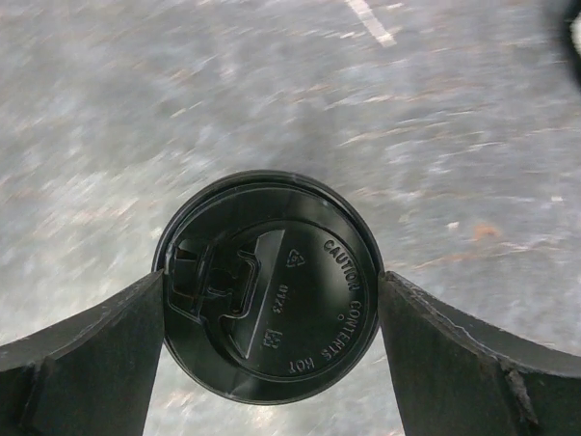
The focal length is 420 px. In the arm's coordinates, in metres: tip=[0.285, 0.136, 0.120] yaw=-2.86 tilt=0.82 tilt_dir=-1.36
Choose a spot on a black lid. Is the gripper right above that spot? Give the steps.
Black lid: pixel (268, 258)
Spot straight below the gripper: (272, 279)
Offset right in the image ~ -0.002 m
Offset up in the image ~ 0.008 m
Image right, in the arm's axes = (cos(yaw), sin(yaw)) = (cos(-2.86), sin(-2.86)) = (-0.961, -0.278)
Image up, in the arm's axes = (-sin(yaw), cos(yaw)) = (0.278, -0.961)
Move = offset right * image right + offset up * image up = -0.002 * (-0.961, -0.278) + 0.008 * (0.278, -0.961) = (0.004, -0.007) m
Target = tip + move = (0.285, 0.136) + (0.004, -0.007) = (0.289, 0.129) m
Distance to move = sqrt(0.004**2 + (-0.007)**2) = 0.008 m
Lined up (within 0.02 m)? 0.008 < 0.02, so yes
